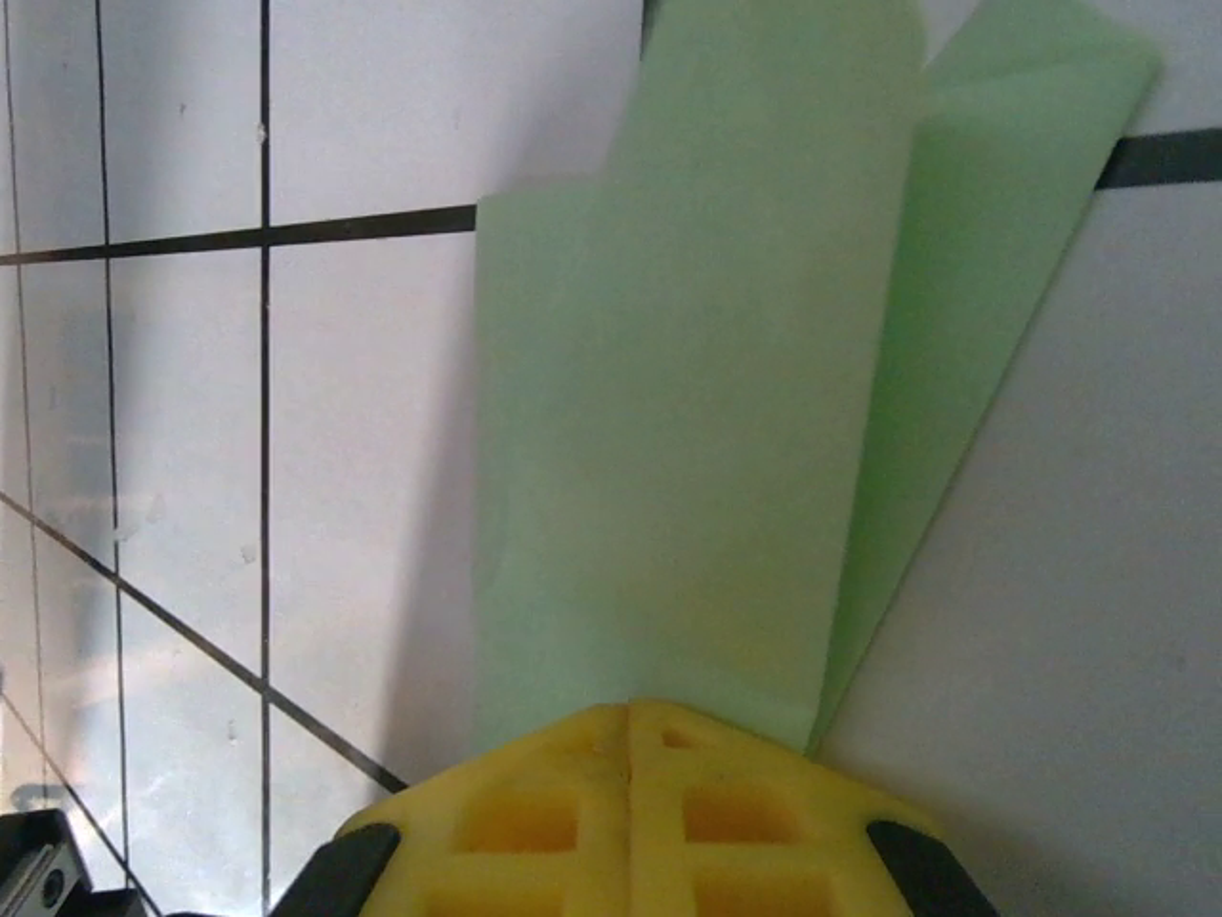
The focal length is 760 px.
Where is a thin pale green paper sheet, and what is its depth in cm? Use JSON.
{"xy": [1016, 115], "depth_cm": 6.6}
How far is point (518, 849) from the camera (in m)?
0.073
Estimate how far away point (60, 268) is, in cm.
25.0
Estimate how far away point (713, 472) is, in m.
0.083
